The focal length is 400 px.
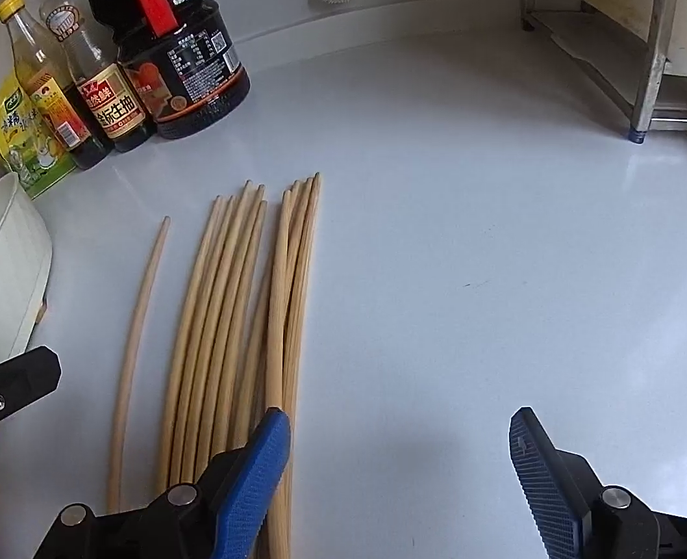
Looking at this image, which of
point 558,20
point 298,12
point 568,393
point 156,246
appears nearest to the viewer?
point 568,393

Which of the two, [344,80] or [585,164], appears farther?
[344,80]

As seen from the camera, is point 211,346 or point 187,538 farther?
point 211,346

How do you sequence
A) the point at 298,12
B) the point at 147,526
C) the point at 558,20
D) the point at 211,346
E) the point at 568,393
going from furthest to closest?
the point at 298,12
the point at 558,20
the point at 211,346
the point at 568,393
the point at 147,526

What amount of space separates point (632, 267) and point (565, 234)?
38mm

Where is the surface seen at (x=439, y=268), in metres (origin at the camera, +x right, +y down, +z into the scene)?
(0.045, -0.006, 0.184)

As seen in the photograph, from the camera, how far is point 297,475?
0.146m

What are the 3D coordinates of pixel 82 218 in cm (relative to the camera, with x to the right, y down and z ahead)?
(-25.8, -6.6, 32.9)

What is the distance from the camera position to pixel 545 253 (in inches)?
6.83

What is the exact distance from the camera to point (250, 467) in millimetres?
89

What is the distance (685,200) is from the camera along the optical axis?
16.8cm

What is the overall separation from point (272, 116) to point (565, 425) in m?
0.306

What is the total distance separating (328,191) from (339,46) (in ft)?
0.764

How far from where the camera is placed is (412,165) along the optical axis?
0.761 feet

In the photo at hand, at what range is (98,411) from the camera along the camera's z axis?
7.58 inches

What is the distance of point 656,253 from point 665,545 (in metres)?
0.158

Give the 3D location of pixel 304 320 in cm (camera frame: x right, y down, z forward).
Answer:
(-1.9, 1.9, 18.7)

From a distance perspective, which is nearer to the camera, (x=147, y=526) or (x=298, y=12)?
(x=147, y=526)

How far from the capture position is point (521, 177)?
0.673 ft

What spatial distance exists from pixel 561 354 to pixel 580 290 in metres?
0.034

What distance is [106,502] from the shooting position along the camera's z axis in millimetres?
159

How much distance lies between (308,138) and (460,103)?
11.2 centimetres

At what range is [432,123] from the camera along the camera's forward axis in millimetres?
253
